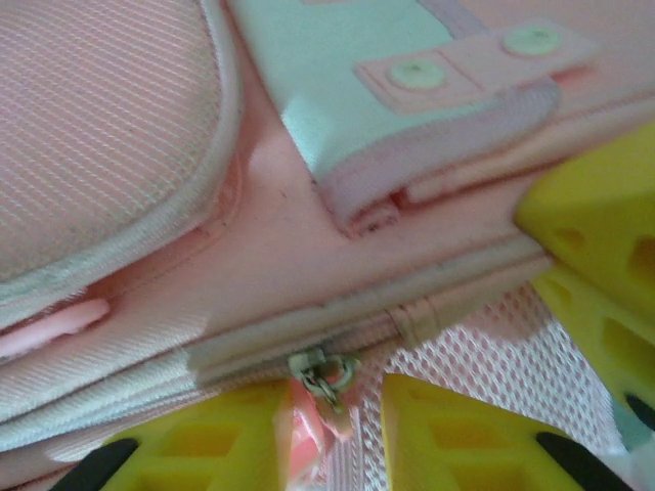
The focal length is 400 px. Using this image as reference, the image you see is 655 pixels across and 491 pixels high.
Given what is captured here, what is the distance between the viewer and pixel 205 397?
7.9 centimetres

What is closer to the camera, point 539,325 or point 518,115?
point 518,115

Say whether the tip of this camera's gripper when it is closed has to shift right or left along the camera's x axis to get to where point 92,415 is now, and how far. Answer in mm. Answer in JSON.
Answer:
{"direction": "left", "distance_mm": 47}

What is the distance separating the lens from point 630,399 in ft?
0.238

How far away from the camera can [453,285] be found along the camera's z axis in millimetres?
73

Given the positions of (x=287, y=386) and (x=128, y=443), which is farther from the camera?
(x=287, y=386)

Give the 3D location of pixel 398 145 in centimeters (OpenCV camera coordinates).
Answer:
(1.3, -1.7, 7.2)

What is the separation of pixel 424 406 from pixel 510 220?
3.8 cm

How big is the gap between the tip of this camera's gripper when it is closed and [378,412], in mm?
12

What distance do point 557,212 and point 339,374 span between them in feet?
0.158

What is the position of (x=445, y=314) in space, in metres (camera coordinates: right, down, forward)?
(0.022, 0.013, 0.074)

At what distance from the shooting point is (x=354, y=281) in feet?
0.234

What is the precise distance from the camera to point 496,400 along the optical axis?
0.356 feet

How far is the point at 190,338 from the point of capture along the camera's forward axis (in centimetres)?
7.3

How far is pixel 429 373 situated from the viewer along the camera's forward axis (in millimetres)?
104

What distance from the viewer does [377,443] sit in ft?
0.324

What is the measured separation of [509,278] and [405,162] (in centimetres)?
2.9

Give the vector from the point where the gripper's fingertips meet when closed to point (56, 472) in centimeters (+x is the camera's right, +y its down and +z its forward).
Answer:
(-6.6, 2.0, 0.1)

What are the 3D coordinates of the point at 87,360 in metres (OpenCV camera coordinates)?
(-0.044, 0.022, 0.073)

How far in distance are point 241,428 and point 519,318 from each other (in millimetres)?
76

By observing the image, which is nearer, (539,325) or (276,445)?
(276,445)

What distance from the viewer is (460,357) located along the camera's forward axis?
0.346 feet

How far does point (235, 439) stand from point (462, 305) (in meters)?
0.046

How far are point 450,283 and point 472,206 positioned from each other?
0.63 inches
